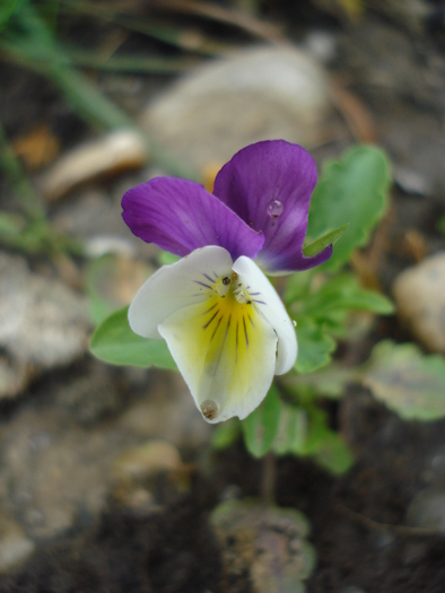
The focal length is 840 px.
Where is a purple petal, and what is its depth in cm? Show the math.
Location: (186, 218)
Edge pixels: (122, 199), (263, 242)
Span in the image = √((263 - 122)² + (242 - 199)²) = 147 px
True span ≈ 1.2 cm
Distance = focal length · true span / span in the image = 840 · 1.2 / 147 = 6.9 cm
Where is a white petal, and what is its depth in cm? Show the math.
Location: (223, 355)
Edge pixels: (199, 304), (250, 412)
Span in the image = √((250 - 199)² + (412 - 304)²) = 119 px
True span ≈ 1.0 cm
Distance = focal length · true span / span in the image = 840 · 1.0 / 119 = 7.1 cm
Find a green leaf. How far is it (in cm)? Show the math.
Location: (350, 200)
Edge pixels: (324, 269), (369, 147)
Span in the image = √((369 - 324)² + (269 - 147)²) = 130 px
True span ≈ 1.4 cm
Distance = focal length · true span / span in the image = 840 · 1.4 / 130 = 9.0 cm
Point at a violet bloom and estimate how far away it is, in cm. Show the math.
Location: (226, 271)
Edge pixels: (208, 420), (246, 147)
Span in the image = √((246 - 208)² + (420 - 147)²) = 276 px
True span ≈ 2.3 cm
Distance = focal length · true span / span in the image = 840 · 2.3 / 276 = 7.0 cm
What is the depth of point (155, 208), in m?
0.069
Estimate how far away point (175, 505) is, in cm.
10.1
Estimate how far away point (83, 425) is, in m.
0.112
